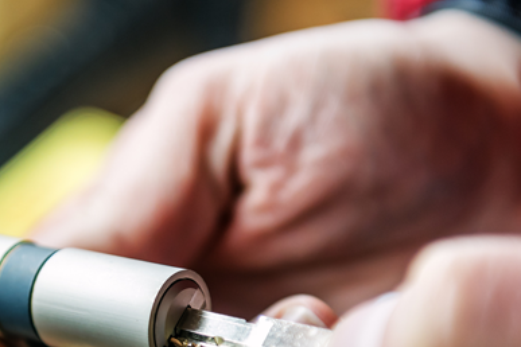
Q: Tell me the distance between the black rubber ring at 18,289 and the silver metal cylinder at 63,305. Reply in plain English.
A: Best guess: 1.0 cm.
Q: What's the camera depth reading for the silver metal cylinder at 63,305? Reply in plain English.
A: 18.0 cm.
